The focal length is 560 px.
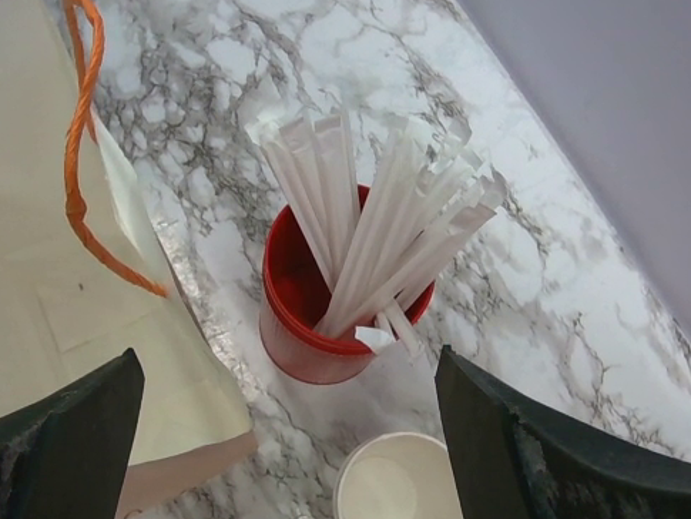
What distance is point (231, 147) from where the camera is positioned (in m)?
0.53

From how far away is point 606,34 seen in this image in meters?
0.50

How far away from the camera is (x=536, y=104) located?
0.60m

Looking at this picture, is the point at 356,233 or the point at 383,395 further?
the point at 383,395

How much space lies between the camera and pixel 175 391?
440 mm

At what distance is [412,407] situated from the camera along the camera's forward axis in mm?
466

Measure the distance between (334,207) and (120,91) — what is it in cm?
30.8

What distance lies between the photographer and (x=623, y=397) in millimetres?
500

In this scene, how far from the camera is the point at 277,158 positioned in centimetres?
31.0

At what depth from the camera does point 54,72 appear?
257mm

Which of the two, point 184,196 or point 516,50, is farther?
point 516,50

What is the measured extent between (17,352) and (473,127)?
456 mm

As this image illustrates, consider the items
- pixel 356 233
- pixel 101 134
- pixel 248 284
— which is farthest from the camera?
pixel 248 284

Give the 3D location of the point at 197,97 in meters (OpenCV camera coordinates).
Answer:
(-0.143, -0.156, 0.541)

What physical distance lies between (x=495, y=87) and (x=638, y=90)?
0.15m

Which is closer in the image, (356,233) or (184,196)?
(356,233)

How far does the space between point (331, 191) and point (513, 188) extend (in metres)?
0.28

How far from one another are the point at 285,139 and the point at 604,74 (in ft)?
1.15

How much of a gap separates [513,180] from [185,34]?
356 millimetres

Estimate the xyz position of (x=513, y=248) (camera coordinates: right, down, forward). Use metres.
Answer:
(0.157, -0.009, 0.535)

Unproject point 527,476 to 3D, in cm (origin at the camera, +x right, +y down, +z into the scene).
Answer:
(2.9, 3.5, 8.9)

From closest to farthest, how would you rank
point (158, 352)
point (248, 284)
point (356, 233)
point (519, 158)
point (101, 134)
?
point (101, 134) → point (356, 233) → point (158, 352) → point (248, 284) → point (519, 158)

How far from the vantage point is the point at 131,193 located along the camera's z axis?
0.22m
